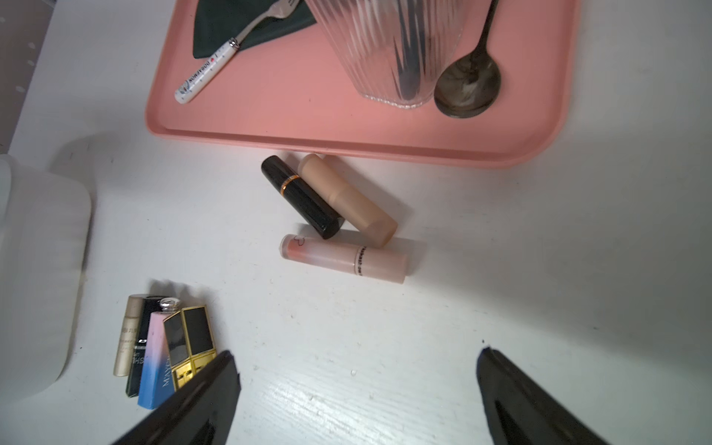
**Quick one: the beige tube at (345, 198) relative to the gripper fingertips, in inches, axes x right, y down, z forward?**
(-0.4, -2.5, 3.0)

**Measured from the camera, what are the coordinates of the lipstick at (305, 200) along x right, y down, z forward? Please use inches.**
(-1.5, -0.5, 7.2)

